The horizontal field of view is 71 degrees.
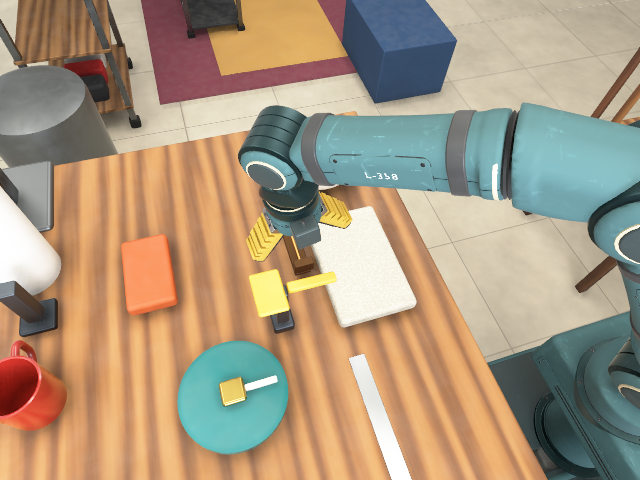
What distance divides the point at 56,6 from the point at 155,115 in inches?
24.03

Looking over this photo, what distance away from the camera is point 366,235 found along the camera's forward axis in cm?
83.2

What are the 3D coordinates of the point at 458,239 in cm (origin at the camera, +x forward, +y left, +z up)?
(196.3, -60.7, 0.2)

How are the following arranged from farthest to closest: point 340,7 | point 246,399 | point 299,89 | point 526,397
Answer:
point 340,7
point 299,89
point 526,397
point 246,399

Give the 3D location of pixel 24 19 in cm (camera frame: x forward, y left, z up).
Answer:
(197.0, 130.1, 97.0)

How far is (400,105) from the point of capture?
2430mm

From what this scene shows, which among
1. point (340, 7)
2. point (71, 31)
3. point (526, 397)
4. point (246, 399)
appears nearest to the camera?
point (246, 399)

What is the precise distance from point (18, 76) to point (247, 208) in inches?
46.75

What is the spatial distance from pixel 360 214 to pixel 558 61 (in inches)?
99.61

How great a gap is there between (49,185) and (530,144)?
0.89m

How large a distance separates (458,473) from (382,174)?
485 mm

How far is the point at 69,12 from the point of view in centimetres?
201.4

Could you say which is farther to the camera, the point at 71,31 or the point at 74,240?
the point at 71,31

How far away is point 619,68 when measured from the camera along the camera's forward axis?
2.71 m

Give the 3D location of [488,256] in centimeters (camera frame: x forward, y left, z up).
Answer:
(192.2, -72.4, -7.1)

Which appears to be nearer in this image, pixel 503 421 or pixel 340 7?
pixel 503 421

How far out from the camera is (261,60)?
8.427 feet

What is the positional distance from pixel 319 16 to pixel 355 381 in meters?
2.69

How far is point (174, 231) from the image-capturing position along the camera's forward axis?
0.85m

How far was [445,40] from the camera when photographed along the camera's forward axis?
223.0 cm

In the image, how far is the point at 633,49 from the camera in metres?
2.82

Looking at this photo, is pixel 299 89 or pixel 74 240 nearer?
pixel 74 240

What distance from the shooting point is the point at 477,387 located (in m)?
0.71
